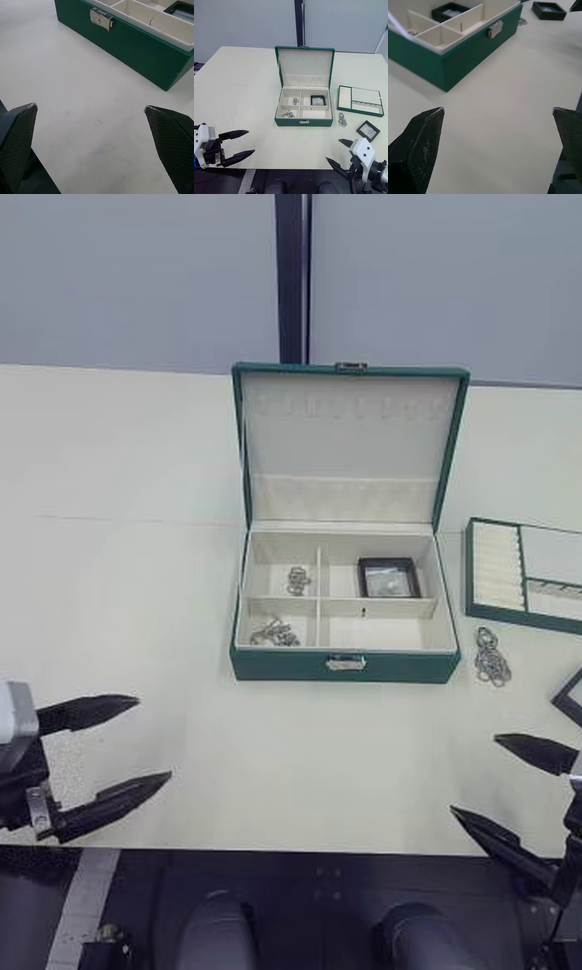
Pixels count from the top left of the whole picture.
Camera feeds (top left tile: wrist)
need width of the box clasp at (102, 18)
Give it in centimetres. 1.7 cm
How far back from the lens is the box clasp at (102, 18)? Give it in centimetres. 20.3 cm
